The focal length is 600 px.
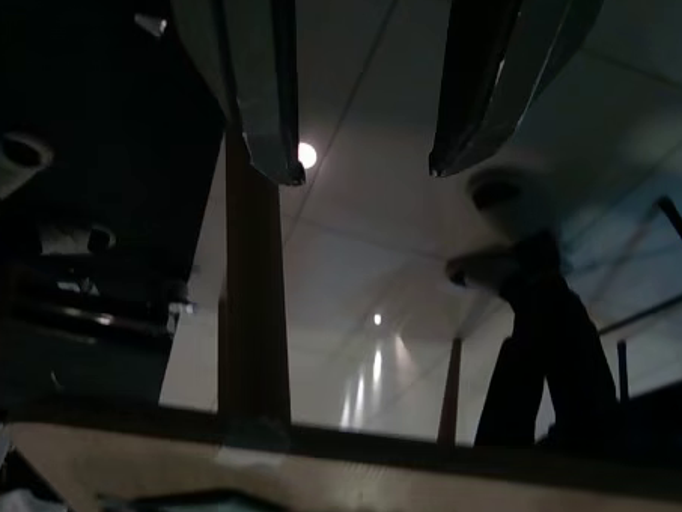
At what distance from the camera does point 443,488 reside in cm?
37.2

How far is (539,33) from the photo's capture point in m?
0.07

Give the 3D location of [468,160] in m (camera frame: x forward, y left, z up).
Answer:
(0.096, -0.020, 0.015)

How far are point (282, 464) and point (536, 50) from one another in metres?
0.32

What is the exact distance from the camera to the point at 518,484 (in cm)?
35.7

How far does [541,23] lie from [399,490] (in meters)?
0.36

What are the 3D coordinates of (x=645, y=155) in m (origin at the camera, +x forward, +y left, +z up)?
(1.201, -0.598, 0.197)

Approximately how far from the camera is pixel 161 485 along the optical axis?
427mm

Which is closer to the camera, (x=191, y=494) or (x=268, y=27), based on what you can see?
(x=268, y=27)

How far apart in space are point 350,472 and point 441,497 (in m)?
0.07

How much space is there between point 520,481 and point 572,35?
33.3 cm

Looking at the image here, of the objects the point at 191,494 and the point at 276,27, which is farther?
the point at 191,494

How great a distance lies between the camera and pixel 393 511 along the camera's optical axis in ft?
1.38

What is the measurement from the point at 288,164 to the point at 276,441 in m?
0.27

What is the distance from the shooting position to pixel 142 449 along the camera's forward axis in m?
0.37

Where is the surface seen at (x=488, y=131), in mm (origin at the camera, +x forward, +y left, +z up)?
(89, -22, 18)

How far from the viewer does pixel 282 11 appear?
0.07 meters

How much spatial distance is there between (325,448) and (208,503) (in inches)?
5.41

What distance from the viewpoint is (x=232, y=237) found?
499 mm

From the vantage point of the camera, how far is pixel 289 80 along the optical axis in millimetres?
81
